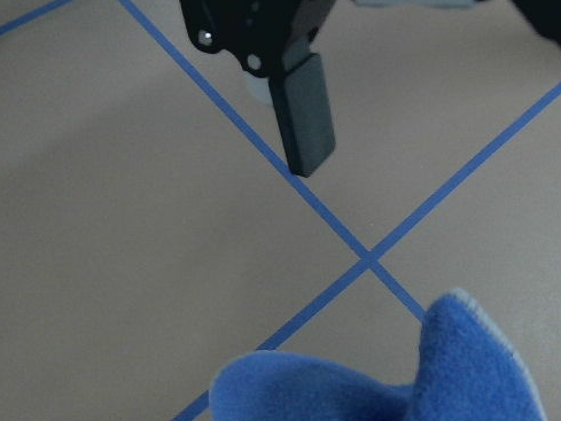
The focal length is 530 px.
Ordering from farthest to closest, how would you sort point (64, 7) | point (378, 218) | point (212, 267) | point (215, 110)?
point (64, 7) > point (215, 110) > point (378, 218) > point (212, 267)

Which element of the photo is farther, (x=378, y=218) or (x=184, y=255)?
(x=378, y=218)

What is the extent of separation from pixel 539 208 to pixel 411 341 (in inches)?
7.35

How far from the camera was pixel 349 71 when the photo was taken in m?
0.54

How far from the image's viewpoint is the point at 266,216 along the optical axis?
469 millimetres

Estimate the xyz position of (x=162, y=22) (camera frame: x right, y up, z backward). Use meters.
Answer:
(-0.122, 0.195, -0.547)

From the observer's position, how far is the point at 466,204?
49.2cm

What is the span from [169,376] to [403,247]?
224mm

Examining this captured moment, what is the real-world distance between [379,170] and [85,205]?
26.6 centimetres

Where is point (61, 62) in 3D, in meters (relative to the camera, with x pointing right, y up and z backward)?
(-0.213, 0.144, -0.515)

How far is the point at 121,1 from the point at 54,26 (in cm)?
7.2

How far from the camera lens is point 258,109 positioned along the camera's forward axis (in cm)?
51.4

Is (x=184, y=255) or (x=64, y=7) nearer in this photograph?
(x=184, y=255)

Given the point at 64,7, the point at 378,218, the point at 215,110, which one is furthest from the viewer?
the point at 64,7

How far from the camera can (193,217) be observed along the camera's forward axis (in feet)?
1.52

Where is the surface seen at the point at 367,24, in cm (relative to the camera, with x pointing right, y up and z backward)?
(9.4, 20.1, -57.2)

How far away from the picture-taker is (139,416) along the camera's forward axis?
1.289 ft

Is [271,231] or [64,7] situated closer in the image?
[271,231]

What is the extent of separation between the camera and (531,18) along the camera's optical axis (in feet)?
0.53

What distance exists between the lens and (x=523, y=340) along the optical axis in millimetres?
444

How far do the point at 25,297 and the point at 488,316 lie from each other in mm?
379

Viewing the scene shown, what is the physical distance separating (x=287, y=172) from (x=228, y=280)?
116mm

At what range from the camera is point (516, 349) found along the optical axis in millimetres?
441
